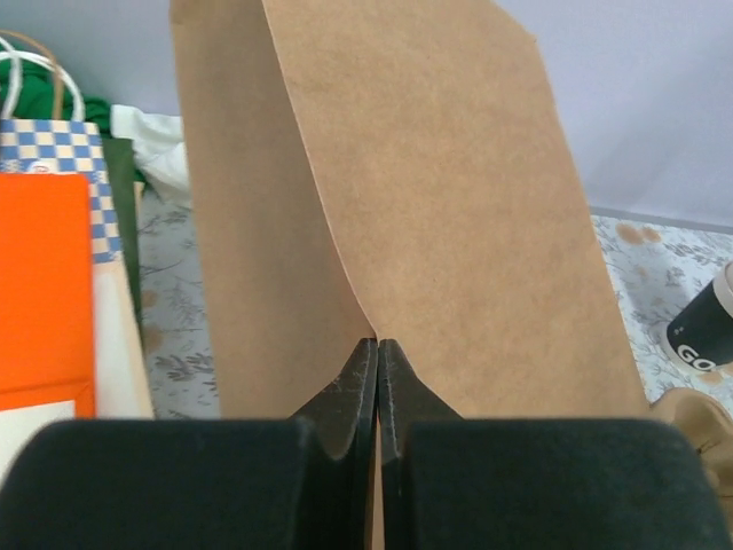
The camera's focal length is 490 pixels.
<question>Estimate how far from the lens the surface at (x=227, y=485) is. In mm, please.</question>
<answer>31</answer>
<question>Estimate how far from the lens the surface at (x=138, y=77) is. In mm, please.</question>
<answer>499</answer>
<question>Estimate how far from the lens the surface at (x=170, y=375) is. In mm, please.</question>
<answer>387</answer>
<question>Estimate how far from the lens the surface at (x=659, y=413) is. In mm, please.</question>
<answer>375</answer>
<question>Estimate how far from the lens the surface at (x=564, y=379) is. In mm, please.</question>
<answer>213</answer>
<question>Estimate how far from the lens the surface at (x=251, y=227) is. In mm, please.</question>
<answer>169</answer>
